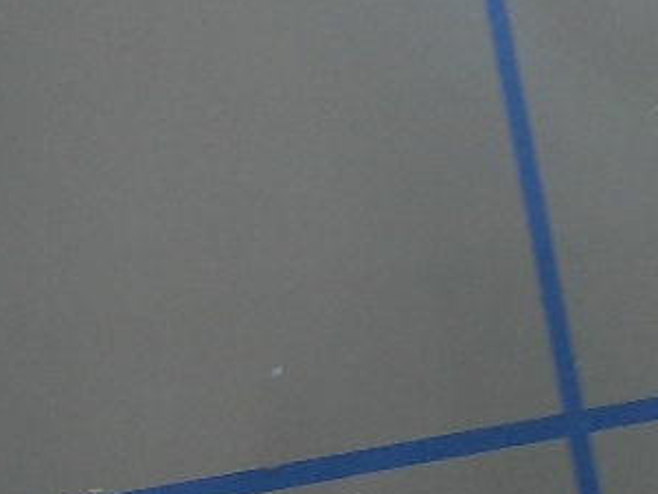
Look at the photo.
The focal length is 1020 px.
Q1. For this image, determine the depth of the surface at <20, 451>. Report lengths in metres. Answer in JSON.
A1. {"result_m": 0.414}

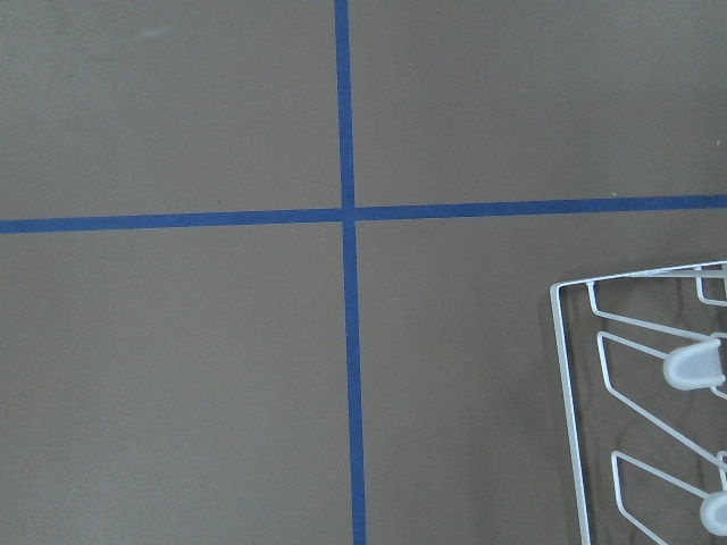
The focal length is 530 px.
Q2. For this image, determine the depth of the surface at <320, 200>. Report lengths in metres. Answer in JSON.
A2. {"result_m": 0.397}

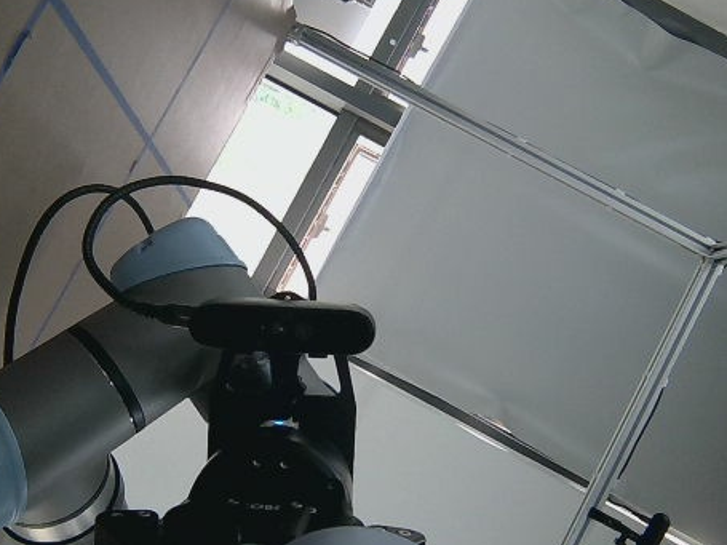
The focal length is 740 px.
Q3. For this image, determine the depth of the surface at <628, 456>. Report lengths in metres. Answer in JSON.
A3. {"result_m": 1.361}

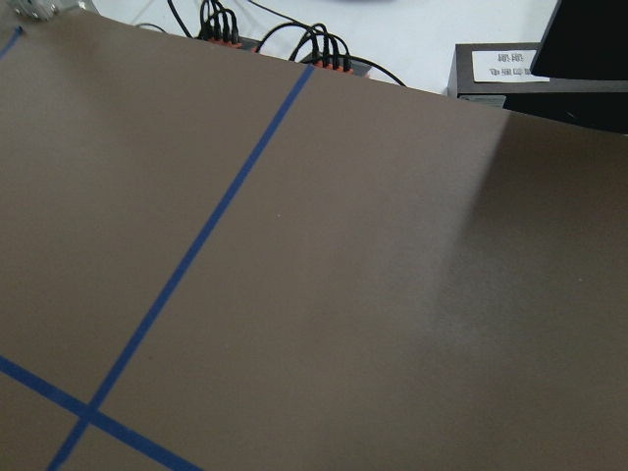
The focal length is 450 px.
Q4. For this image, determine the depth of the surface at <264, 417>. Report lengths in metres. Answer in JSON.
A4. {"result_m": 0.334}

